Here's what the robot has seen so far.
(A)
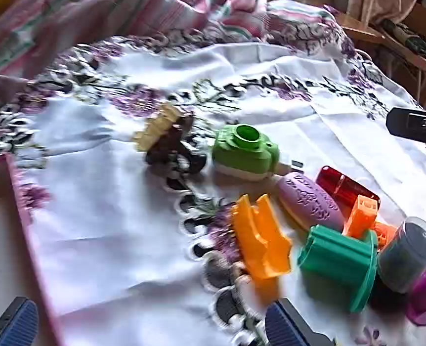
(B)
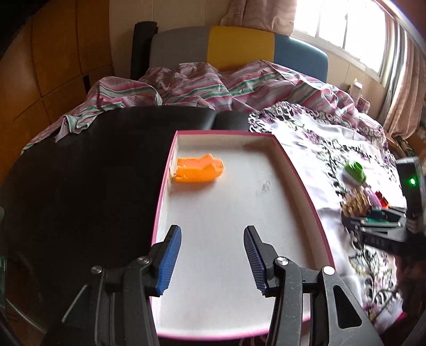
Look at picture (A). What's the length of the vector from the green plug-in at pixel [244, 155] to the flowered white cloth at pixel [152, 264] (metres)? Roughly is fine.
0.13 m
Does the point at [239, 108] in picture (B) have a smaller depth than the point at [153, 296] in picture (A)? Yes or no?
no
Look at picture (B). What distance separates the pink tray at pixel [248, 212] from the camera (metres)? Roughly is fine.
0.21 m
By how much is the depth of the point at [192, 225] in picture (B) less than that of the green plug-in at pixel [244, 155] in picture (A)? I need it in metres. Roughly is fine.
0.08 m
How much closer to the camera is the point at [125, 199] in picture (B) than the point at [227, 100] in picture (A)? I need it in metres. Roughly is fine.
0.18 m
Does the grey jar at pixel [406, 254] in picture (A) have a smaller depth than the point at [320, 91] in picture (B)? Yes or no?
yes
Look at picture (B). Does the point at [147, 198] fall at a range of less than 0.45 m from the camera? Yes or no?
yes
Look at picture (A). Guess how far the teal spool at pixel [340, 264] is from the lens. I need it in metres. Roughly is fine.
0.21 m
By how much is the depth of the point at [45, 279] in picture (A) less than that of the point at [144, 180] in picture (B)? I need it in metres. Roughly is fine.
0.07 m
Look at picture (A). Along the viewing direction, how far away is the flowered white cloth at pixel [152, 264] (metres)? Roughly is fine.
0.21 m
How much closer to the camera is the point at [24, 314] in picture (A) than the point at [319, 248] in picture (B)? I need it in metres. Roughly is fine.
0.07 m
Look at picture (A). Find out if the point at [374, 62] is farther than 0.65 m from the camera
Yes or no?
yes
